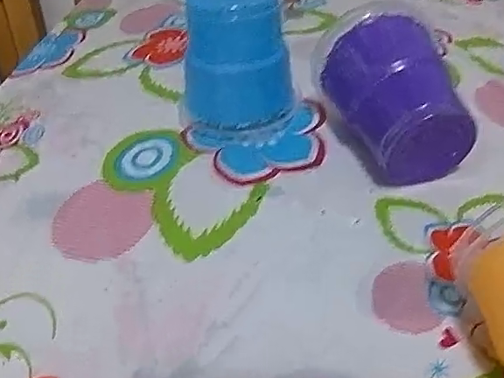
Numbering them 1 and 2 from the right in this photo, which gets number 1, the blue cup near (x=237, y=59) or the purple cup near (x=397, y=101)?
the purple cup
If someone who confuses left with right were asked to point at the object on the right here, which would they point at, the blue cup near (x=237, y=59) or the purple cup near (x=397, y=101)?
the blue cup
